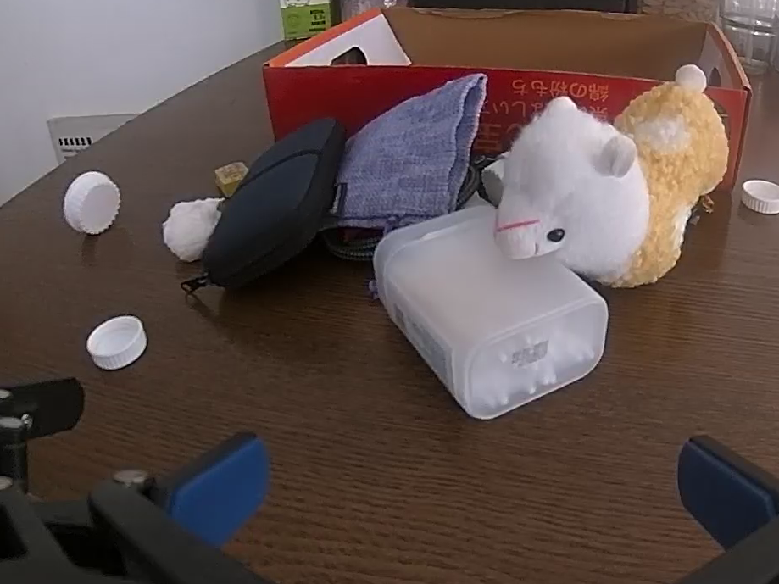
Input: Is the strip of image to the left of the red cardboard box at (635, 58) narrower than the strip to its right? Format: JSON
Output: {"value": "no"}
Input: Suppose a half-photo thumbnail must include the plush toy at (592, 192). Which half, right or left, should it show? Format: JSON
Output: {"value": "right"}
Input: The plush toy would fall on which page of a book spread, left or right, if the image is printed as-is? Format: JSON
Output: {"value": "right"}
